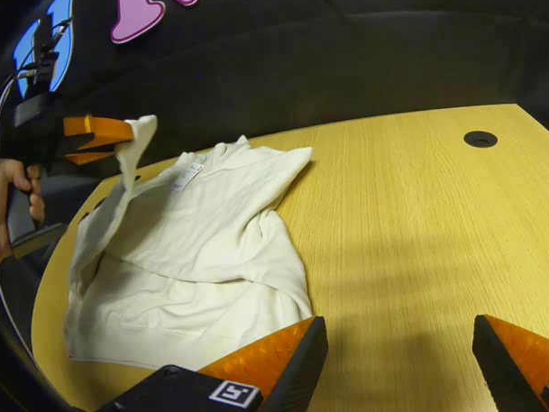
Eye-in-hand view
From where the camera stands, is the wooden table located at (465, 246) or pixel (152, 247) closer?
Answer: wooden table located at (465, 246)
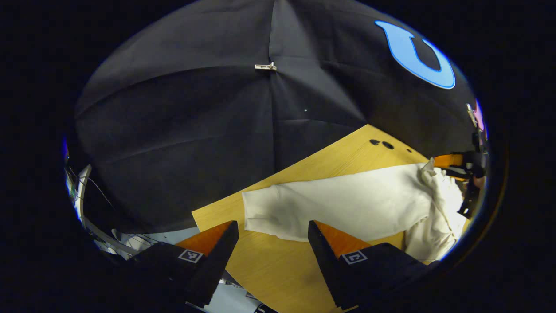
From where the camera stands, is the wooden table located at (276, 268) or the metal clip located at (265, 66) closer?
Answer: wooden table
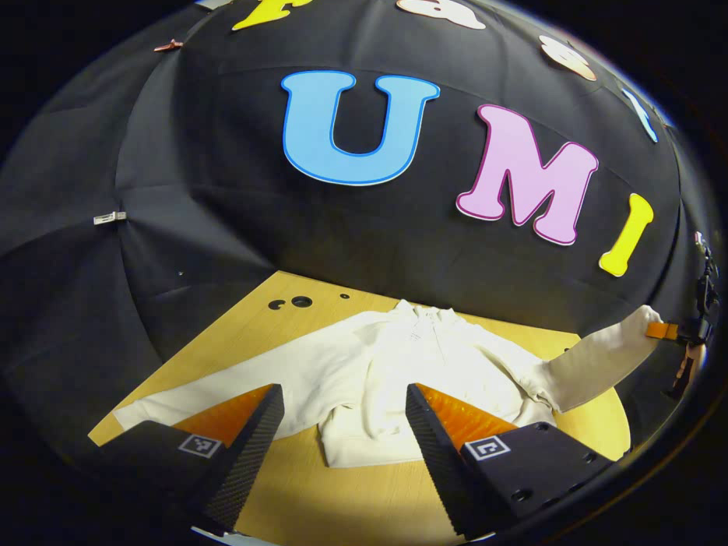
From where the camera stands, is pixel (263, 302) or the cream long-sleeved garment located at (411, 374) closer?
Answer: cream long-sleeved garment located at (411, 374)
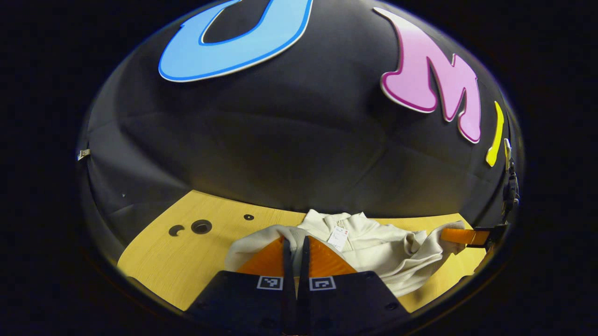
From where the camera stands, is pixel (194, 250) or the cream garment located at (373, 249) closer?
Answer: pixel (194, 250)
